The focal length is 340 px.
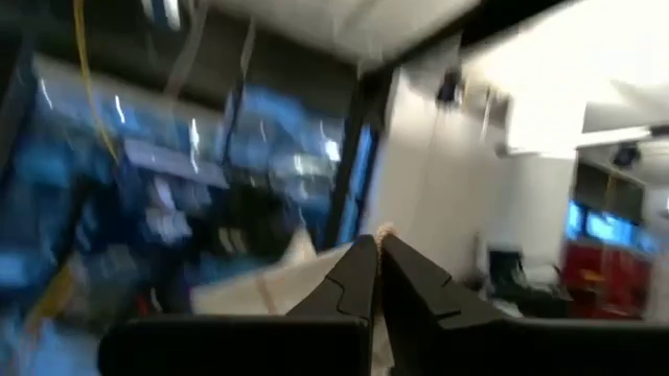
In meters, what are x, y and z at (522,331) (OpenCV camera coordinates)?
(0.019, 0.014, 0.034)

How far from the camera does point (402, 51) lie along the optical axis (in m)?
0.626

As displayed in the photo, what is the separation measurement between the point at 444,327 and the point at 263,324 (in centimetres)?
3.2

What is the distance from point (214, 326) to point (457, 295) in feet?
0.154

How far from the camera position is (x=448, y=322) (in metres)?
0.055

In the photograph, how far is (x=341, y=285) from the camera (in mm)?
69

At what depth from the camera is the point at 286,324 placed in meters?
0.035

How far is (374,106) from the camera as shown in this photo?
29.25 inches

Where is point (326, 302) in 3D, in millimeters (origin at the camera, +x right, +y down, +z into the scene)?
(-2, 21, 63)

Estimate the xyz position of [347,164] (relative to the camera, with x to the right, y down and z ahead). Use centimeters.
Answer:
(2.3, -5.7, 74.4)

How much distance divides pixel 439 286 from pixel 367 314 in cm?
1.8

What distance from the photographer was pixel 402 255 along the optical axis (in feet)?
0.280

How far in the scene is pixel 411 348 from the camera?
7.0cm

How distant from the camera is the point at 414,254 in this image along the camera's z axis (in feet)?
0.284

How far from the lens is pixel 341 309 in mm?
60
